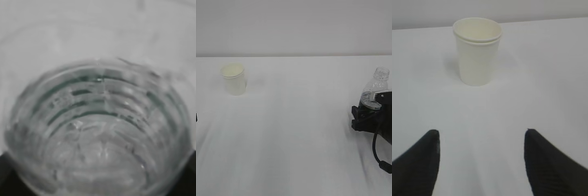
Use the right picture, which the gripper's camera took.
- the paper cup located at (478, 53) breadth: 57 mm
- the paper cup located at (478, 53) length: 106 mm
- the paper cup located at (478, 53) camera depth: 277 mm
